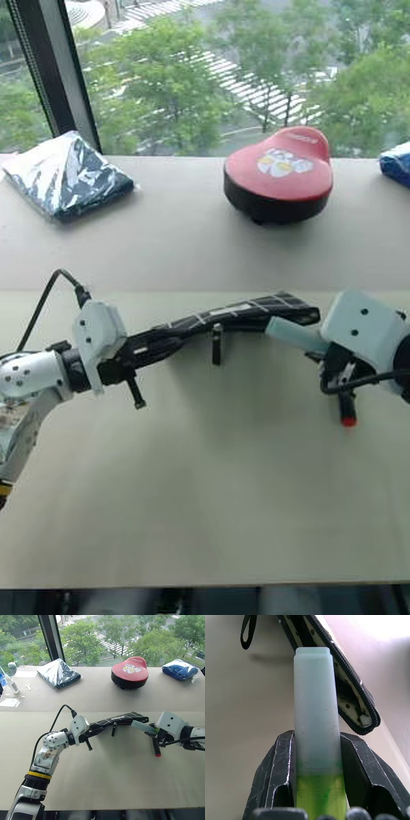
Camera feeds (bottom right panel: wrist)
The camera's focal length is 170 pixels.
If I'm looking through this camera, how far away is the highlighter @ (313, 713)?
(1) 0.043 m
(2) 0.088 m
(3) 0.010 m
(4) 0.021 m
(2) 0.088 m
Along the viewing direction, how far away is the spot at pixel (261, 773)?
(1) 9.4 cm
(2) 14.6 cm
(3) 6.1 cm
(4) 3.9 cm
(3) 6.1 cm
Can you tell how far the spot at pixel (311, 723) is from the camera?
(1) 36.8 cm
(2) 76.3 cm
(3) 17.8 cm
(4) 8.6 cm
(4) 8.6 cm
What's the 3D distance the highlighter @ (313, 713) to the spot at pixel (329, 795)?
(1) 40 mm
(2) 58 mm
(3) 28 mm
(1) 40 mm
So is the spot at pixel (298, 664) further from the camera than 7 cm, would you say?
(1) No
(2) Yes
(2) Yes
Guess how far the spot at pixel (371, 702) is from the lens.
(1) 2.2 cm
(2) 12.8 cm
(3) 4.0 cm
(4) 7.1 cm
(2) 12.8 cm
